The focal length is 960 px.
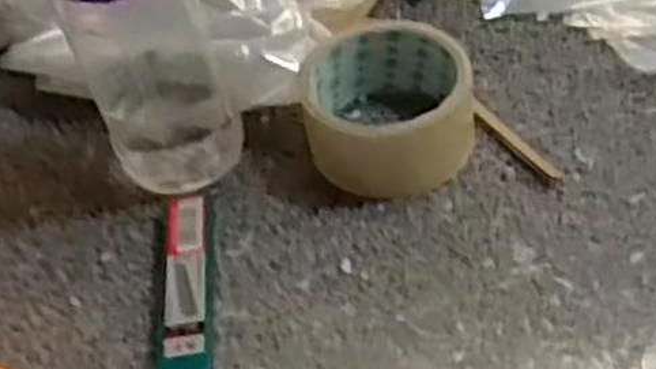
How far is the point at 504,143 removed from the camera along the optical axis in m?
0.517

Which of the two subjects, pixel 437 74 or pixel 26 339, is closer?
pixel 26 339

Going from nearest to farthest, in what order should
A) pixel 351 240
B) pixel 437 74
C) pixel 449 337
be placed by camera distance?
pixel 449 337, pixel 351 240, pixel 437 74

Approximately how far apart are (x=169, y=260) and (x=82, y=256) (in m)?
0.053

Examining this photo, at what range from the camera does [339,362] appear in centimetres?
43.7

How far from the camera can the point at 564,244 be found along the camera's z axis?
464mm

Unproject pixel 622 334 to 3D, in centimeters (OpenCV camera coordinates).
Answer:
(13.4, 6.8, 42.2)

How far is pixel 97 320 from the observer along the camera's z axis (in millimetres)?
476

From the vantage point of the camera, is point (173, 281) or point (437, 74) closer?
point (173, 281)

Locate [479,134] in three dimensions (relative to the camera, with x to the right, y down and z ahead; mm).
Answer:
(83, -28, 522)

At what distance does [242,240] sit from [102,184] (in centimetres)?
9.4

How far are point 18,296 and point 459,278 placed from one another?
21.8 cm

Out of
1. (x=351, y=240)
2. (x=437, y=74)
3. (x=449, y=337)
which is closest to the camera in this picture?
(x=449, y=337)

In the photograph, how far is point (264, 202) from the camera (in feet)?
1.688

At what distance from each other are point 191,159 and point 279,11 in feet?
0.308

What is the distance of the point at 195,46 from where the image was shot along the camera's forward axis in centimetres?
47.9

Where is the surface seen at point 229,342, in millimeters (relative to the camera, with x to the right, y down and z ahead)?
(-45, 74, 453)

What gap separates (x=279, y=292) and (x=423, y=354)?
0.266 feet

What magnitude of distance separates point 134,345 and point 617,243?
23.7 cm

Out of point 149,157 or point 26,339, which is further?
point 149,157

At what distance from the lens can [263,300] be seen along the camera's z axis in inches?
18.42

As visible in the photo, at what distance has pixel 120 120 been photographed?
0.523 m

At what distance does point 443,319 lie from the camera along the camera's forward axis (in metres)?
0.444
